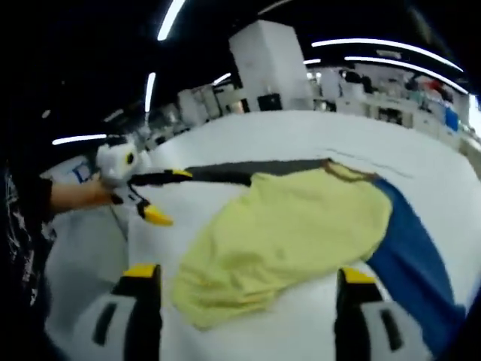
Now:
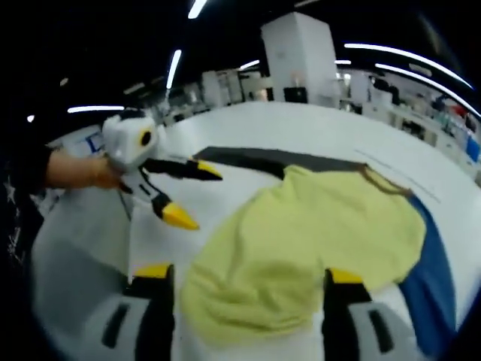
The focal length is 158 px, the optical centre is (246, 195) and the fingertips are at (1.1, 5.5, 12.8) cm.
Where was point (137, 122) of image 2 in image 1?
[123, 148]
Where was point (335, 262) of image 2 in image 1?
[297, 250]
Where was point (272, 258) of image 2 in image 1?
[238, 251]
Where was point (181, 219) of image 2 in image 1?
[162, 218]
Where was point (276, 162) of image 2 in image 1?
[243, 172]
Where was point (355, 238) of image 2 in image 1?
[315, 227]
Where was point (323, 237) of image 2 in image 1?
[285, 230]
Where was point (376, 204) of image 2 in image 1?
[337, 193]
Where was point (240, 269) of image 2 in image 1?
[214, 263]
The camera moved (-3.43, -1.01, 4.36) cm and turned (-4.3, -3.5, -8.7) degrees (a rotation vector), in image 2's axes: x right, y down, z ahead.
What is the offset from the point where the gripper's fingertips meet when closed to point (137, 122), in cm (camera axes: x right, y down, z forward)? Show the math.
Same point in image 1: (123, 148)
Lens distortion: too large to triangulate
Depth by eye ≈ 16.2 cm
Right of the camera ≈ -14.9 cm
Down from the camera ≈ -9.9 cm
From the fingertips = (right, down, depth) − fingertips = (-14.9, -9.9, 16.2) − (1.1, 5.5, 12.8) = (-16.0, -15.4, 3.4) cm
Would the fingertips close on that exact spot? no
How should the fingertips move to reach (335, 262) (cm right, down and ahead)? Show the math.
Same point in image 1: (297, 250)
Lens distortion: too large to triangulate
Depth by eye ≈ 14.8 cm
Right of the camera ≈ 10.1 cm
Down from the camera ≈ 7.6 cm
From the fingertips = (right, down, depth) − fingertips = (10.1, 7.6, 14.8) − (1.1, 5.5, 12.8) = (9.0, 2.1, 2.0) cm
Would the fingertips close on that exact spot? no
